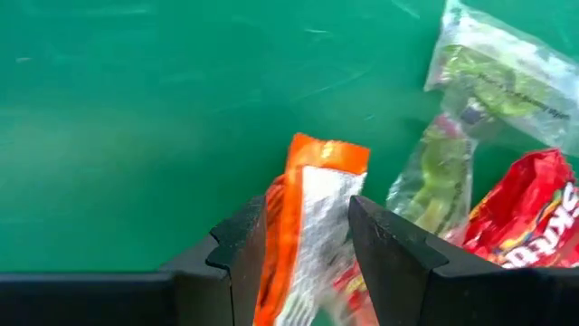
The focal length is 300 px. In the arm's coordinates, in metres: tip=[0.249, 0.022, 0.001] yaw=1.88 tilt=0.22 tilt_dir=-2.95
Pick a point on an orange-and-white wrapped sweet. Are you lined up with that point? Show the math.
Orange-and-white wrapped sweet: at (311, 230)
Spot straight below the gripper: (316, 211)
Gap right in the picture ≈ -0.002 m
Gap up in the picture ≈ -0.007 m
Picture right, in the arm's axes = (cos(yaw), sin(yaw)) = (cos(1.88), sin(1.88)) = (-0.304, 0.953)
Picture up, in the arm's axes = (-sin(yaw), cos(yaw)) = (-0.953, -0.304)
Move = gap right × picture right + gap up × picture up = -0.002 × (-0.304, 0.953) + (-0.007) × (-0.953, -0.304) = (0.007, 0.000) m
New position = tip + move = (0.249, 0.022) + (0.007, 0.000) = (0.256, 0.022) m
Length of the move = √(0.007² + 0.000²) = 0.007 m
Lined up (within 0.02 m)? 0.007 < 0.02, so yes
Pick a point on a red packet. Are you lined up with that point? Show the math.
Red packet: at (524, 213)
Spot straight below the gripper: (316, 211)
Gap right in the picture ≈ 0.080 m
Gap up in the picture ≈ -0.002 m
Picture right, in the arm's axes = (cos(yaw), sin(yaw)) = (cos(1.88), sin(1.88)) = (-0.304, 0.953)
Picture up, in the arm's axes = (-sin(yaw), cos(yaw)) = (-0.953, -0.304)
Move = gap right × picture right + gap up × picture up = 0.080 × (-0.304, 0.953) + (-0.002) × (-0.953, -0.304) = (-0.022, 0.077) m
New position = tip + move = (0.249, 0.022) + (-0.022, 0.077) = (0.227, 0.099) m
Length of the move = √((-0.022)² + 0.077²) = 0.080 m
Lined up (within 0.02 m)? 0.080 ≥ 0.02, so no
